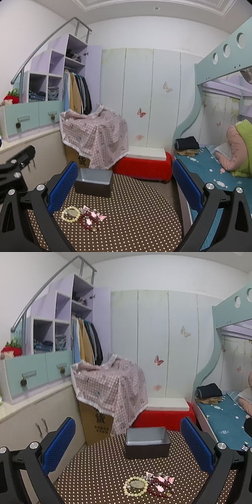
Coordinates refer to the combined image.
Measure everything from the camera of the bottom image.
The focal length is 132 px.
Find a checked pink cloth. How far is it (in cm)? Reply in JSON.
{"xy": [111, 385], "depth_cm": 101.2}
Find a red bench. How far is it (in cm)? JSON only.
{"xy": [162, 417], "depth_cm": 145.7}
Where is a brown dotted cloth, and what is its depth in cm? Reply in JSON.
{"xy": [96, 479], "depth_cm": 29.6}
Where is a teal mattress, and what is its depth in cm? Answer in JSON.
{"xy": [230, 420], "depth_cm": 96.8}
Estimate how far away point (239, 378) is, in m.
1.444
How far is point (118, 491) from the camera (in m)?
0.258
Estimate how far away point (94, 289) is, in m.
1.489
